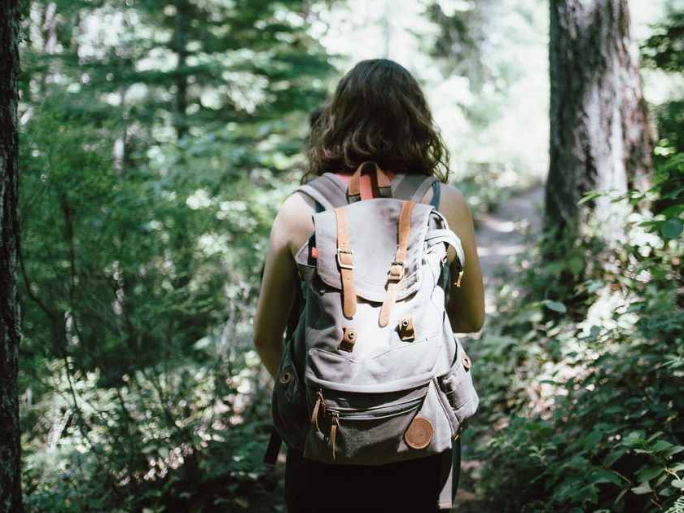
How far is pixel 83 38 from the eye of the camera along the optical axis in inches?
307

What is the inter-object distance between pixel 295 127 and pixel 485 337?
5.95 m

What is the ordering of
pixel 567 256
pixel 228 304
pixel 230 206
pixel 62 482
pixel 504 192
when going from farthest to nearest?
1. pixel 504 192
2. pixel 230 206
3. pixel 228 304
4. pixel 567 256
5. pixel 62 482

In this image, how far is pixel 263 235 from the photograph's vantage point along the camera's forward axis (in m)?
5.71

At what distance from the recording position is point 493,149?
44.9 ft

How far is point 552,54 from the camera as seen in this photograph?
4280mm

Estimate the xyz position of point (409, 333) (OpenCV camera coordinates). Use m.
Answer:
(0.18, 0.20, 1.49)

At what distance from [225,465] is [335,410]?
219cm

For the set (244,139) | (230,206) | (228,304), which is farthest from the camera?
(244,139)

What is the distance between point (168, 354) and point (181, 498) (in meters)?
0.86

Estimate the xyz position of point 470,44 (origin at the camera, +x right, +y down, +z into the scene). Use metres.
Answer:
(3.85, -6.35, 16.83)

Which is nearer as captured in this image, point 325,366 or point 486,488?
point 325,366

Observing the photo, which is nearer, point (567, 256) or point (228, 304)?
point (567, 256)

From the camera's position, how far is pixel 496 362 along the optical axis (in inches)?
161

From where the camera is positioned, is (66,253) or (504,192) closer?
(66,253)

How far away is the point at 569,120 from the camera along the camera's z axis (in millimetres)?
4152

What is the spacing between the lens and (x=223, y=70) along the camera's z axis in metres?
8.51

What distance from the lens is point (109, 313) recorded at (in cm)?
354

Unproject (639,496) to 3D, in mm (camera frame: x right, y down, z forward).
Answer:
(1319, 1063, 2460)

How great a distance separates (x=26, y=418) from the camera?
3.54 metres

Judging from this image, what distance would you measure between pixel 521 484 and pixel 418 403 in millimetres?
1883

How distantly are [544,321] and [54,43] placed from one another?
794 centimetres

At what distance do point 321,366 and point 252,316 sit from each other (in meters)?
3.13
